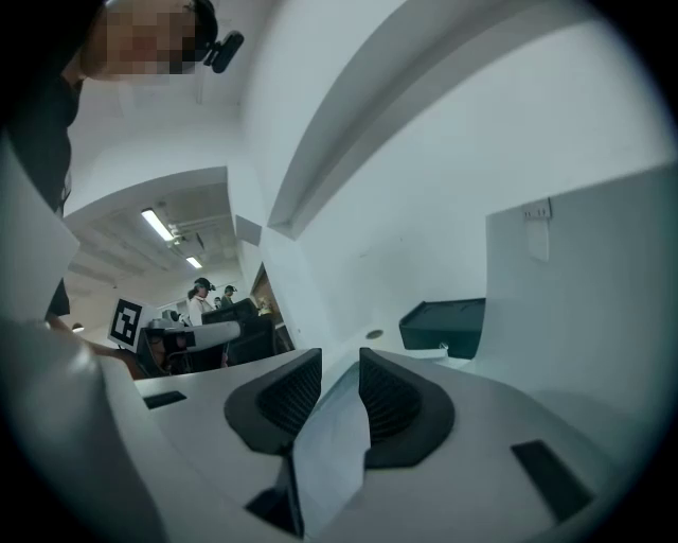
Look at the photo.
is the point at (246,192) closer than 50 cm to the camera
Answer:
no
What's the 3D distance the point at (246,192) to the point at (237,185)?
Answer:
9.4 cm
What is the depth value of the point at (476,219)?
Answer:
29.0 cm
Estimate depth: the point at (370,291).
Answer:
64.3 cm
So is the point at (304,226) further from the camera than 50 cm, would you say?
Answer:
yes
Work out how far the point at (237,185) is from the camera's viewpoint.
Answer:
95.1 cm
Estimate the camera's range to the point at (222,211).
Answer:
284.0 cm
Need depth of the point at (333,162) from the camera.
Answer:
58.4 cm
